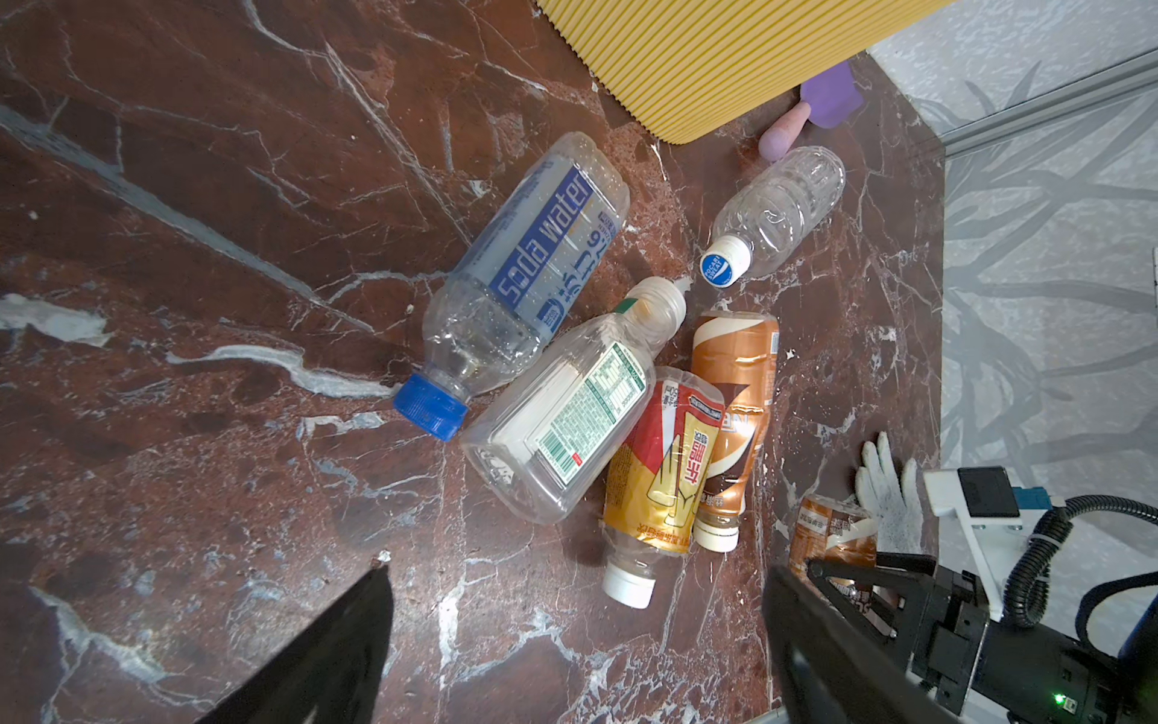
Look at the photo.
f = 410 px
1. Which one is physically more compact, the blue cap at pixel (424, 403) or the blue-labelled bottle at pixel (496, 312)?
blue cap
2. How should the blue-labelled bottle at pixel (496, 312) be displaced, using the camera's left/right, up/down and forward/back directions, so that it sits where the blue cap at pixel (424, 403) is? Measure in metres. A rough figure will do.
0.03 left, 0.04 down, 0.00 back
